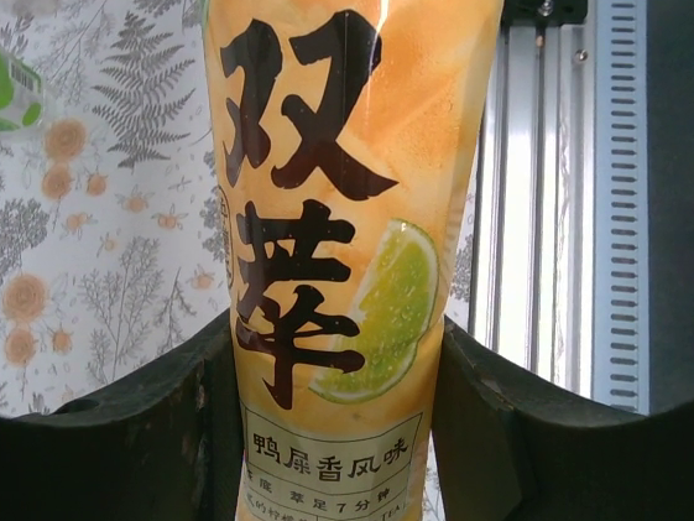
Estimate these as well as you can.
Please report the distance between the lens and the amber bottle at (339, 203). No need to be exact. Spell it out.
eight centimetres
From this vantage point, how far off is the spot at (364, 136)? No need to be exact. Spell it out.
eight centimetres
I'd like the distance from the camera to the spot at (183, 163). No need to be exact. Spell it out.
forty-two centimetres
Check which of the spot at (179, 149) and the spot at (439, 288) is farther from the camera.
the spot at (179, 149)
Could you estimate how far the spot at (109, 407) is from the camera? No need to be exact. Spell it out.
seven centimetres
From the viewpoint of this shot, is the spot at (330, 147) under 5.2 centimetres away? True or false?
false
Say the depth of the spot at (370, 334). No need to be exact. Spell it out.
ten centimetres
